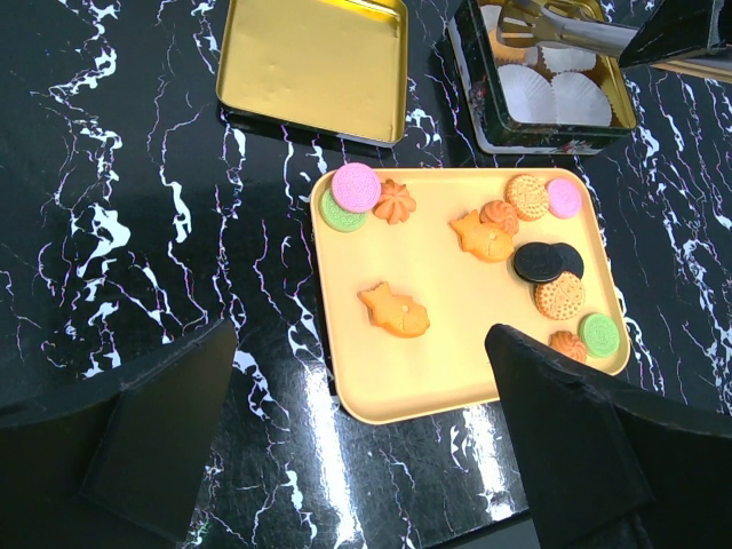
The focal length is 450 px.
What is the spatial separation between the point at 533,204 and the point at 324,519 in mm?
349

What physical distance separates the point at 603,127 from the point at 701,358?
0.279 metres

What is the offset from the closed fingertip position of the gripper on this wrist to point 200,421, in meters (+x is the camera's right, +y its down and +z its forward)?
(-0.042, 0.019, -0.031)

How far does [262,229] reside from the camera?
37.7 centimetres

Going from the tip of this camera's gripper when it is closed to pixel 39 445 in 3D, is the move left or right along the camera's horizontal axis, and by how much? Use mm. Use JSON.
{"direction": "left", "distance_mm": 41}

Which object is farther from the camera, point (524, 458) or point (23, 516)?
point (524, 458)

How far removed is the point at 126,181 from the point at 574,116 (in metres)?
0.454

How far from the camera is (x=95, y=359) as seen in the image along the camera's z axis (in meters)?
0.316

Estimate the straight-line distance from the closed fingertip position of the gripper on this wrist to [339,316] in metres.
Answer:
0.226

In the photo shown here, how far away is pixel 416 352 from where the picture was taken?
0.388 m

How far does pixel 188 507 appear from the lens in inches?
4.38

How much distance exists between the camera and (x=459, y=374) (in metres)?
0.395

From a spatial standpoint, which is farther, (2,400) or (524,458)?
(2,400)

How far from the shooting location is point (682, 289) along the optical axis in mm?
507

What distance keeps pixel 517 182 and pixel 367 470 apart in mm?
310

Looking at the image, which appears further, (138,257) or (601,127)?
(601,127)

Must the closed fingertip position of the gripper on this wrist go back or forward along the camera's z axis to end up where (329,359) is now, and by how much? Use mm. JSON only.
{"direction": "forward", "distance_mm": 217}

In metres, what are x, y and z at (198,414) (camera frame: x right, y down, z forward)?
(-0.044, 0.035, 0.115)

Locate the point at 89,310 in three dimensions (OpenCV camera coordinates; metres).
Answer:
(-0.203, 0.023, 0.323)

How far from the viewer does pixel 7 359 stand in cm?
30.1

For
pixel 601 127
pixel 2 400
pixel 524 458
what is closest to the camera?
pixel 524 458

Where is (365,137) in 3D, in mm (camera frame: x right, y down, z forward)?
(-2, -131, 415)

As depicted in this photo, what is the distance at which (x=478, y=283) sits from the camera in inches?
16.67

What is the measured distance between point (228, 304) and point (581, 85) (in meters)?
0.451

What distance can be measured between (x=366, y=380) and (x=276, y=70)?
296mm

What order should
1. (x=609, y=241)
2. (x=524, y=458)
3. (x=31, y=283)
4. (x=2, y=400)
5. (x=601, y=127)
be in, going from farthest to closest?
(x=609, y=241), (x=601, y=127), (x=31, y=283), (x=2, y=400), (x=524, y=458)

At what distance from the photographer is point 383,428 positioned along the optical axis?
36.7 cm
